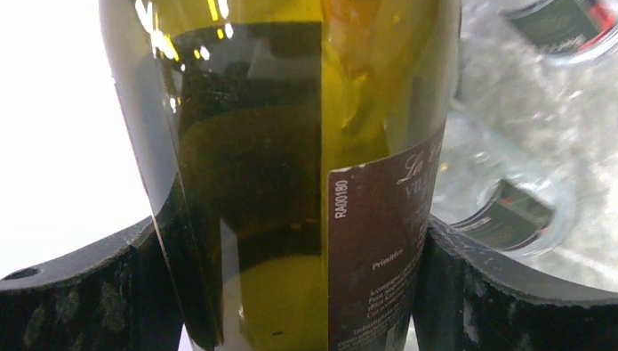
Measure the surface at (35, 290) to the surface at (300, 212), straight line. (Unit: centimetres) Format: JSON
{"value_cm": 4.6}

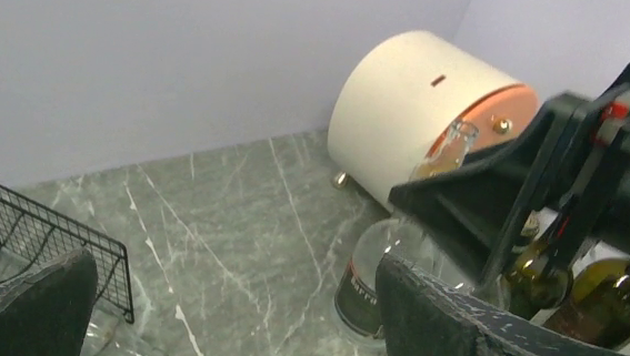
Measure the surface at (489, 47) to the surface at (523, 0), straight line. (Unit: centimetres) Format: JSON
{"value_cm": 9.4}

